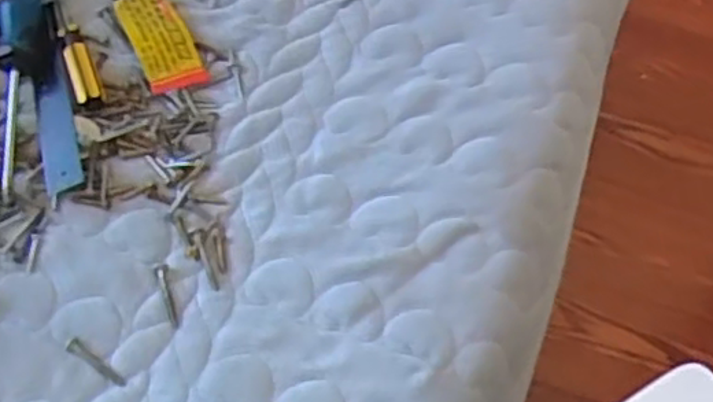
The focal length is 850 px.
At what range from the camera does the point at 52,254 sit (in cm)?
50.5

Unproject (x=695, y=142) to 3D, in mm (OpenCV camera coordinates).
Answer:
(437, -76, 1124)

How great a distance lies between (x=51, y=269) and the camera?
501mm

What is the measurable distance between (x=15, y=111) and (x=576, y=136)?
37.0cm

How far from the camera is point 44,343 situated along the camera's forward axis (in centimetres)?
47.7

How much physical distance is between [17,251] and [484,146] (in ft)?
0.977

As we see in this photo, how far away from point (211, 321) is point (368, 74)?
200 millimetres

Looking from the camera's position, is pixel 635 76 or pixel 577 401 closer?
pixel 577 401

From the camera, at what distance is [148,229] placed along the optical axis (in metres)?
0.518

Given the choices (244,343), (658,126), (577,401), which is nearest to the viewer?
(244,343)

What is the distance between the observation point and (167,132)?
1.799 ft

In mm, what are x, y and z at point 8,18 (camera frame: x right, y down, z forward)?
(-230, -121, 560)

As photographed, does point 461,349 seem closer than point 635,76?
Yes

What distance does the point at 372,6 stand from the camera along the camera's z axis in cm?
60.5

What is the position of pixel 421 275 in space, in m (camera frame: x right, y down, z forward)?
(0.038, 0.044, 0.505)

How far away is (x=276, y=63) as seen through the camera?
1.878 feet

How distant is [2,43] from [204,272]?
21.4 cm

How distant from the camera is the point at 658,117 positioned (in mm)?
1144

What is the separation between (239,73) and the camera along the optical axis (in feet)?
1.867

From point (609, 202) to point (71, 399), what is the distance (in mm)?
775

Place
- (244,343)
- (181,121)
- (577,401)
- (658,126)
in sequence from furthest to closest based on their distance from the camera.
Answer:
(658,126), (577,401), (181,121), (244,343)

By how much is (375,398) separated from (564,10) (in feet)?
1.026

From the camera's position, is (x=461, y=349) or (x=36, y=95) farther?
(x=36, y=95)
